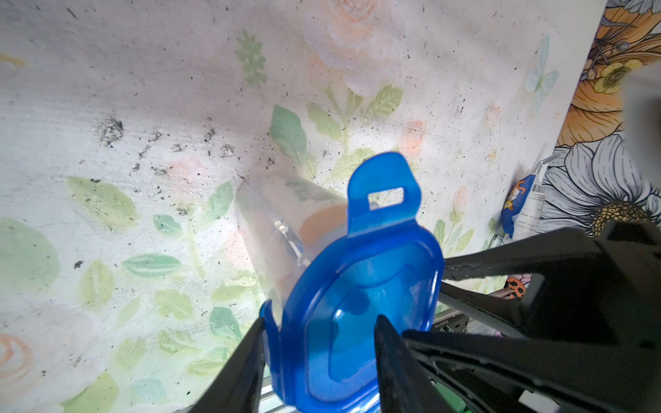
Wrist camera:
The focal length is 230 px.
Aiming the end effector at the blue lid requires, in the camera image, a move up.
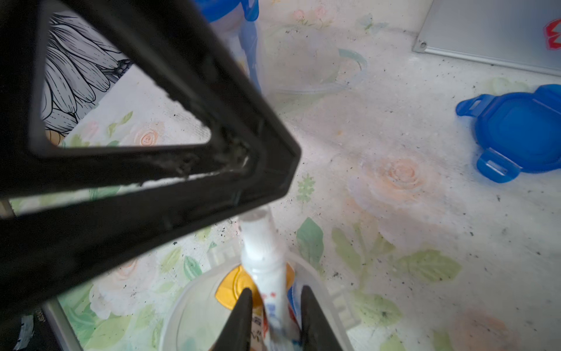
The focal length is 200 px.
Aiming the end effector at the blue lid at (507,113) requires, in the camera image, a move up.
